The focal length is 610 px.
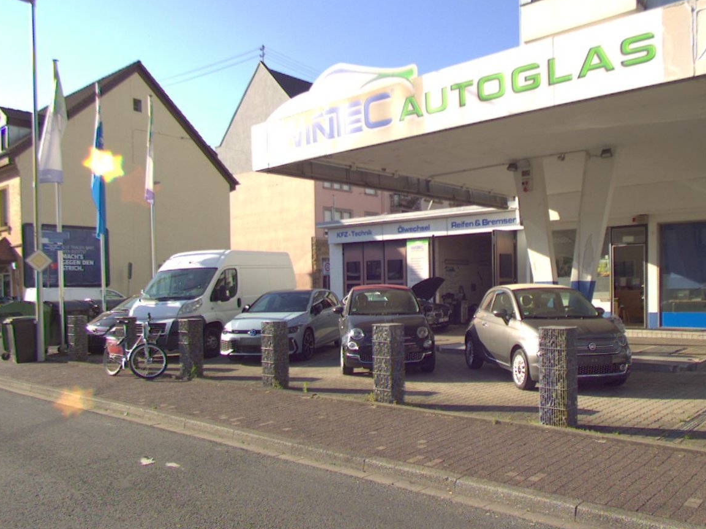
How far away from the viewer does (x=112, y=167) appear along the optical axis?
31801mm

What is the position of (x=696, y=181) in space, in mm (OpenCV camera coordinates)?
(8512, -2010, 14688)

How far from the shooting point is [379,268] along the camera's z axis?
90.1 ft

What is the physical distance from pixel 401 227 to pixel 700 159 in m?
11.6

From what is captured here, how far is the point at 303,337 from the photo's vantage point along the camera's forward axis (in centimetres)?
1236

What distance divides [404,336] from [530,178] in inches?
230

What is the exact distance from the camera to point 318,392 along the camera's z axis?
9.02m

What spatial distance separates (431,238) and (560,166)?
30.1 ft

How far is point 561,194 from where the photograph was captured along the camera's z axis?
17.1 metres

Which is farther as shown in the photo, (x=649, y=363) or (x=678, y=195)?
(x=678, y=195)

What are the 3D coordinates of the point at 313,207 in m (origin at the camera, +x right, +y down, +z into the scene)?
(-2.59, -3.69, 41.64)

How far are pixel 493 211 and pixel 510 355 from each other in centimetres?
1132

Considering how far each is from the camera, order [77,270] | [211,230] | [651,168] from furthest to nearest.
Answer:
[211,230]
[77,270]
[651,168]

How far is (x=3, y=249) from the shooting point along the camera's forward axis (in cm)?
2933

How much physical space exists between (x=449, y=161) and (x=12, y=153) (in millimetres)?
23137

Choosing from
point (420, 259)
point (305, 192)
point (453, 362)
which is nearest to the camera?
point (453, 362)

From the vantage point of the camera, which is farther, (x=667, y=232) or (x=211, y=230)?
(x=211, y=230)

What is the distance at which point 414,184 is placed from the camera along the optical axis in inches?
567

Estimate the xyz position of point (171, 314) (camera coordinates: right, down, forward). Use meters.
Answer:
(-3.87, 1.05, 13.33)

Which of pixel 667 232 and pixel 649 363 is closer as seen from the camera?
pixel 649 363

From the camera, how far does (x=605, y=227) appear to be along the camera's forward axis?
1138 cm

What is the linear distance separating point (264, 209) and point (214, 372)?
3425 centimetres

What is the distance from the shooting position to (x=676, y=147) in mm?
11273
